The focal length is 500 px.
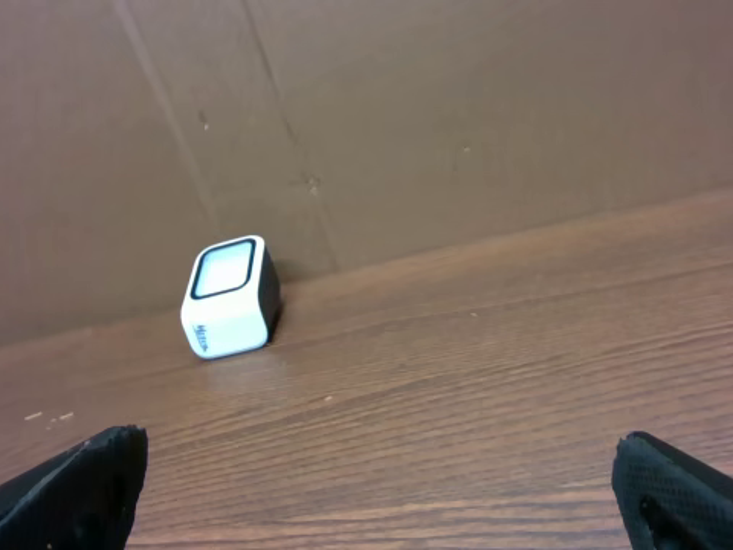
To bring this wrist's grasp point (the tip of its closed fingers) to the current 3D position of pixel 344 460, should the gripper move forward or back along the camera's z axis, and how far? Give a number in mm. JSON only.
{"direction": "forward", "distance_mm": 264}

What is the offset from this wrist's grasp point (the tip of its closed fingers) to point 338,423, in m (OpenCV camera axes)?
(-0.025, 0.084, 0.302)

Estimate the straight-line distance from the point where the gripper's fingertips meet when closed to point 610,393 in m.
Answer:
0.301

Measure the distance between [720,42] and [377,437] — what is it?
0.526 metres

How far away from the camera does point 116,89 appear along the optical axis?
0.604m

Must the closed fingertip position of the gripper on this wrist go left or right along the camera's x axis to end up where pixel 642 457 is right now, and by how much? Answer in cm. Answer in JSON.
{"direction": "right", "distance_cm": 4.5}

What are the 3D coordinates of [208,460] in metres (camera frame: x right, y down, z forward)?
(-0.127, 0.150, 0.404)

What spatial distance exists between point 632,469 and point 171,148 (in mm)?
645

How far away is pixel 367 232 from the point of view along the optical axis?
64.4 centimetres

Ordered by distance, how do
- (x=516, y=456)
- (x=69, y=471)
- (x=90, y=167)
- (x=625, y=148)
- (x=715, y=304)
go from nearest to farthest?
(x=69, y=471), (x=516, y=456), (x=715, y=304), (x=625, y=148), (x=90, y=167)

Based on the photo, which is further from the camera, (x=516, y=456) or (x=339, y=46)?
(x=339, y=46)

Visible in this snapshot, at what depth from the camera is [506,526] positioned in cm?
27.7

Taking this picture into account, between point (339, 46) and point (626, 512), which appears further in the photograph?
point (339, 46)

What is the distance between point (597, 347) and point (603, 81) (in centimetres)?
31.3

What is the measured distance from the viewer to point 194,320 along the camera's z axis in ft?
1.745

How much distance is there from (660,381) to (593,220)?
292mm

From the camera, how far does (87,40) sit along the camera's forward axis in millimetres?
582

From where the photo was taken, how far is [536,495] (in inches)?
11.35

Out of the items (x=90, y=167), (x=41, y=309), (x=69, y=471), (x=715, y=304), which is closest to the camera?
(x=69, y=471)

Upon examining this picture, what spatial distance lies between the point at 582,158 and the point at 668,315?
0.242 metres

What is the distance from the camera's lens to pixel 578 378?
36.3 centimetres

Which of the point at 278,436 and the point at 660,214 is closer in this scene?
the point at 278,436

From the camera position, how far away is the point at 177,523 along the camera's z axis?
353mm

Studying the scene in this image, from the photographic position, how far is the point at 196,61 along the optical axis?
1.893 feet

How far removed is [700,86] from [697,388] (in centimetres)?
36.8

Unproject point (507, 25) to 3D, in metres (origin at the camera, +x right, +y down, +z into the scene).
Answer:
(0.150, -0.265, 0.517)

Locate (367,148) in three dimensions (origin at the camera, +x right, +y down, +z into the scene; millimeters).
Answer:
(1, -152, 596)
